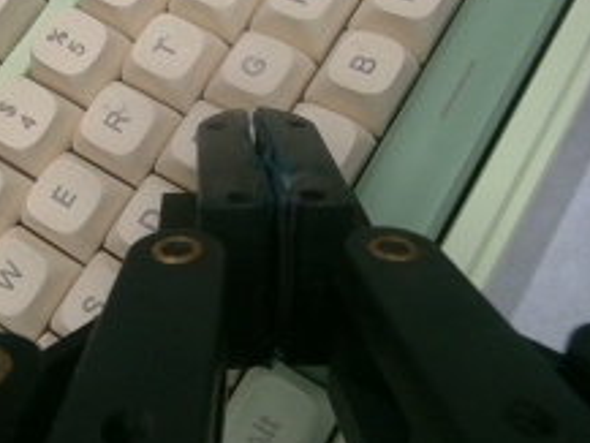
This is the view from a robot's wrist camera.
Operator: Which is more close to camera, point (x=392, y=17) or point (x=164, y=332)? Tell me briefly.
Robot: Point (x=164, y=332), by the look of it.
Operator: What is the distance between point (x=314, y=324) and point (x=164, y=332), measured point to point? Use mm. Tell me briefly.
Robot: Close to 33 millimetres.
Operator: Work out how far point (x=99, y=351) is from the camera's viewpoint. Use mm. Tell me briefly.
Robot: I'd say 58 millimetres.
